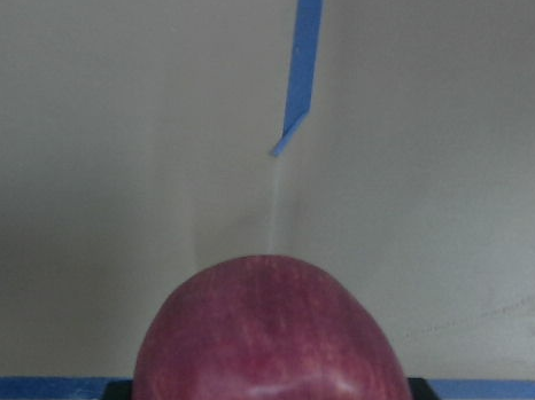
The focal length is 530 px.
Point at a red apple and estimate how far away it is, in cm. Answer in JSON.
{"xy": [269, 379], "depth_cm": 11.3}
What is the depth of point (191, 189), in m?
0.21
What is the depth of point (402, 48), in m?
0.21
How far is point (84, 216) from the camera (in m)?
0.20
